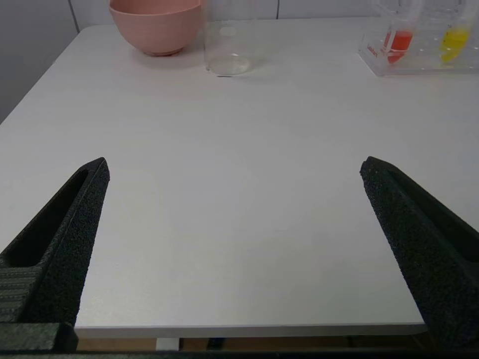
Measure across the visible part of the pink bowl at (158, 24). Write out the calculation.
Physical size ~ 12.3 cm
Edges: (118, 27), (200, 27)
Apparent size = 200 - 118 = 82 px
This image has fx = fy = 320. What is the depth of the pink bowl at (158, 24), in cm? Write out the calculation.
Depth = focal length * physical size / apparent size = 320 * 12.3 / 82 = 48.0 cm
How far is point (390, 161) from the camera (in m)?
0.32
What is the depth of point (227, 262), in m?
0.24
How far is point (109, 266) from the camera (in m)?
0.25
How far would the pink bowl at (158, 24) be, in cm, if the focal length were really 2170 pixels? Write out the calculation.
Depth = focal length * physical size / apparent size = 2170 * 12.3 / 82 = 325.5 cm
